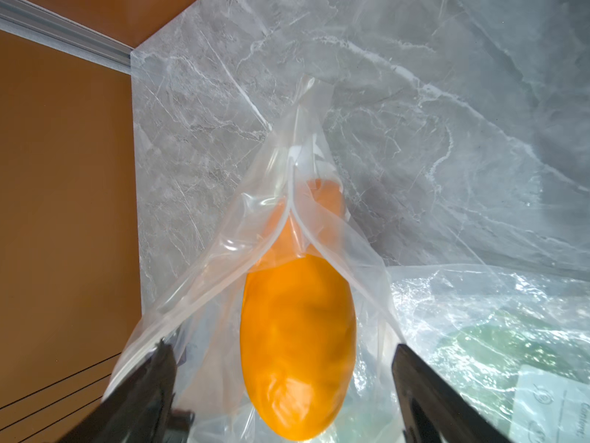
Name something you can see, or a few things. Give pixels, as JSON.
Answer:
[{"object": "clear plastic zip-top bag", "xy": [206, 264]}]

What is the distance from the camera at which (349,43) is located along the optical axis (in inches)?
9.71

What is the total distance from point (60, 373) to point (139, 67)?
58.9 cm

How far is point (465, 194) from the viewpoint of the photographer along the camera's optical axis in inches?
8.07

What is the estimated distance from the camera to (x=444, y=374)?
0.222 metres

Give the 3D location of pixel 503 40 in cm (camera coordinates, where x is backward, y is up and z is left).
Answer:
(-18.5, 12.3, -15.2)

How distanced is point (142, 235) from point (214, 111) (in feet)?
1.032

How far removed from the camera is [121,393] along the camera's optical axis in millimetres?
69

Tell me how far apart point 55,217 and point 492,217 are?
0.657 m

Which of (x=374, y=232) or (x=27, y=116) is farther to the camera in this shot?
(x=27, y=116)

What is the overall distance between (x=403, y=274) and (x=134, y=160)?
0.595 meters

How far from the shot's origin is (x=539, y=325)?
187 mm

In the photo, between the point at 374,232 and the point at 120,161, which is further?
the point at 120,161

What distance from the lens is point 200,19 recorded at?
0.369 m

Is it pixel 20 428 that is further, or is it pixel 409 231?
pixel 20 428

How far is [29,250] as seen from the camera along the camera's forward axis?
0.426 meters

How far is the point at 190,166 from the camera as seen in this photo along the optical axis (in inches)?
16.08

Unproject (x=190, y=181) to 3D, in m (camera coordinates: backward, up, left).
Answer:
(-0.411, 0.064, 0.179)
